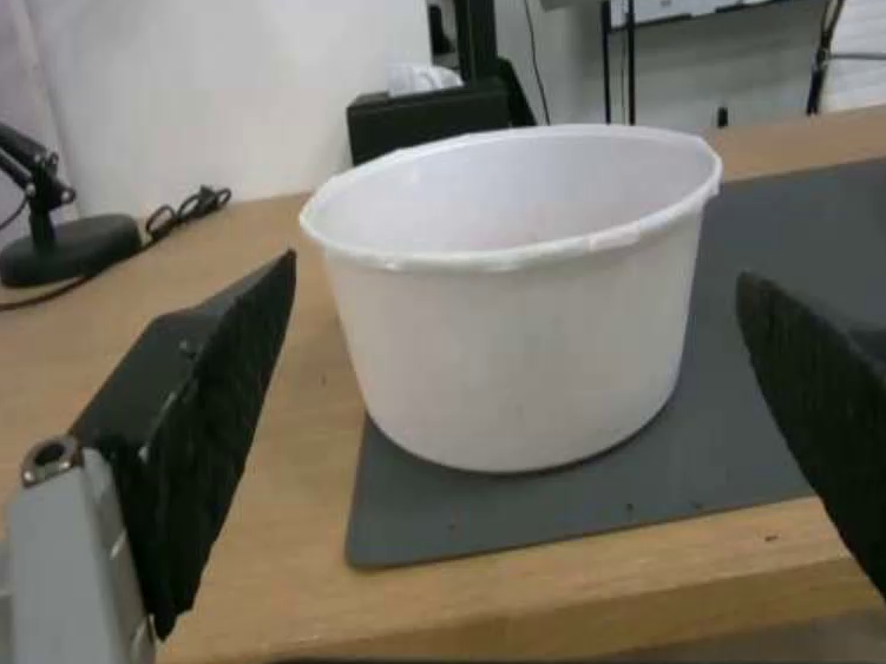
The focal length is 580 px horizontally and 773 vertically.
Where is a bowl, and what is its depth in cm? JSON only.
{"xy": [517, 293], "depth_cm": 22.7}
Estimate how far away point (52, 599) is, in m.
0.059
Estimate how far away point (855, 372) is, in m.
0.087
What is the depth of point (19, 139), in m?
0.641
